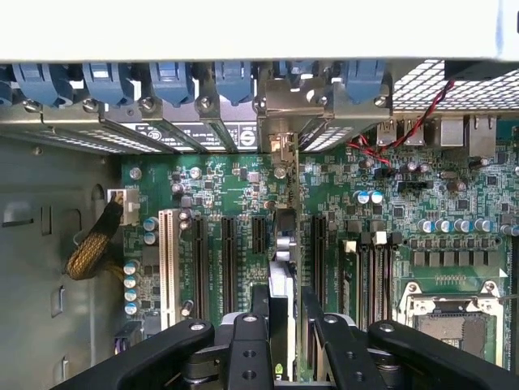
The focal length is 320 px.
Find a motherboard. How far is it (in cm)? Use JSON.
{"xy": [454, 210], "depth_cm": 22.3}
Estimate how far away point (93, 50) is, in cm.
6.8
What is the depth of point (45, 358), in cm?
15.4
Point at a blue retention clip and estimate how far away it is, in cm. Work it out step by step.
Location: (235, 80)
Opposite edges: (215, 84), (250, 82)
Size in the image = √((250 - 215)² + (84 - 82)²) = 35 px
Actual size ≈ 1.1 cm
Depth = focal length × actual size / size in the image = 320 × 1.1 / 35 = 10.1 cm
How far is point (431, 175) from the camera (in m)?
0.222
